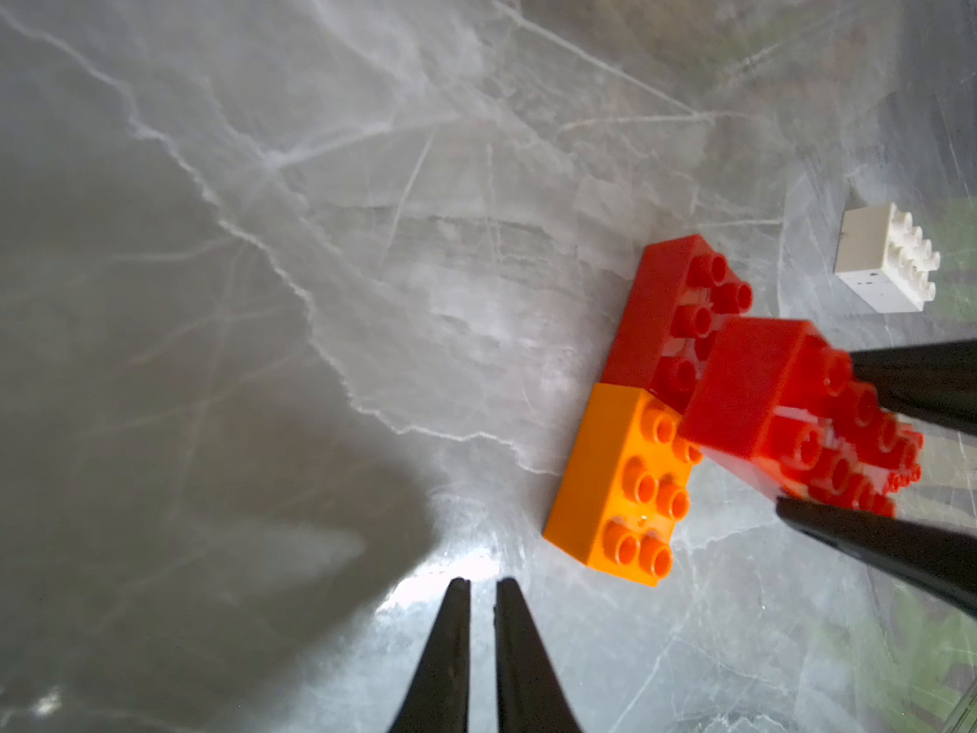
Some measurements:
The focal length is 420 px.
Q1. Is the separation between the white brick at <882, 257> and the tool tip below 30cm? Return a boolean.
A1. true

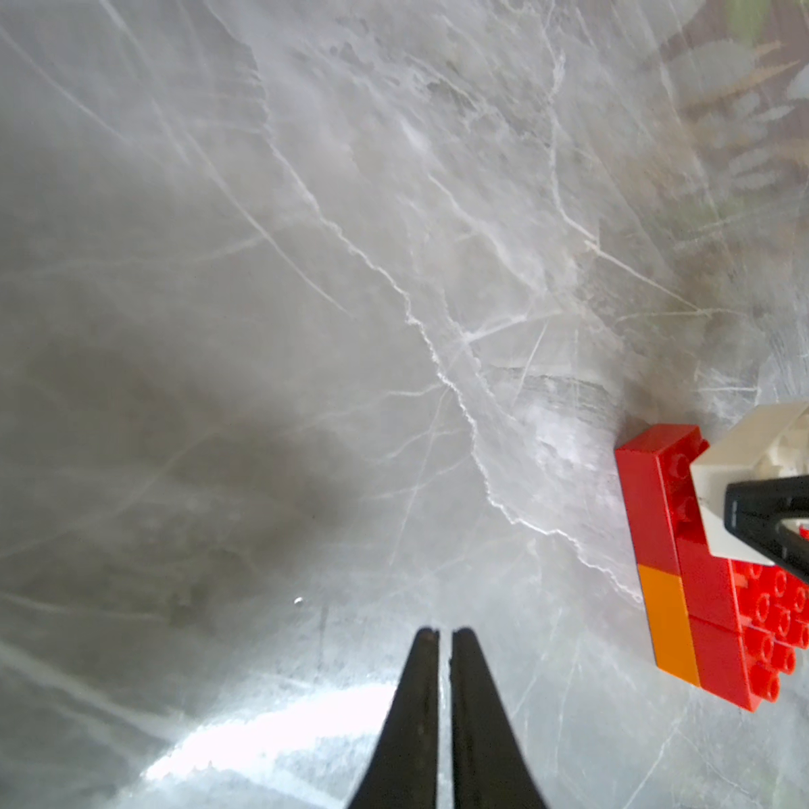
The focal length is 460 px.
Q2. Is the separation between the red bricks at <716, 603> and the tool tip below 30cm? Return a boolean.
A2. true

